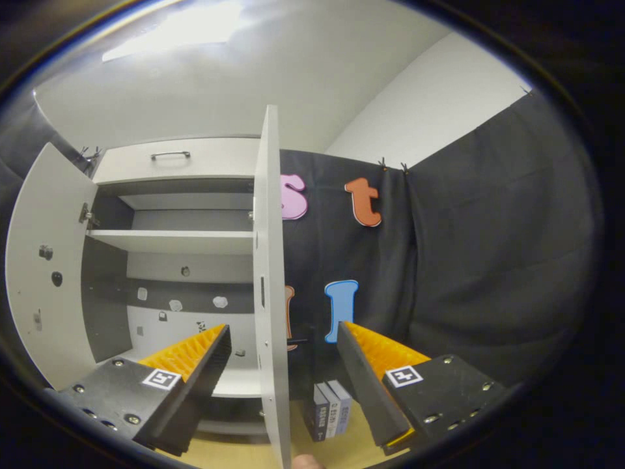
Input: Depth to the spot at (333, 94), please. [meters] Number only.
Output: 1.534
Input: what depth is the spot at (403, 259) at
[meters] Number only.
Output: 0.894
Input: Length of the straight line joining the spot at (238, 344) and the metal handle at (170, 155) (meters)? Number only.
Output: 0.744
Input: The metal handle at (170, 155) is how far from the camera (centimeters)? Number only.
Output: 46.0
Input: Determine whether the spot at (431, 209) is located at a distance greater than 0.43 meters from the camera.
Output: yes
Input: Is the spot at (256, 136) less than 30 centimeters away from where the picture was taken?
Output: no
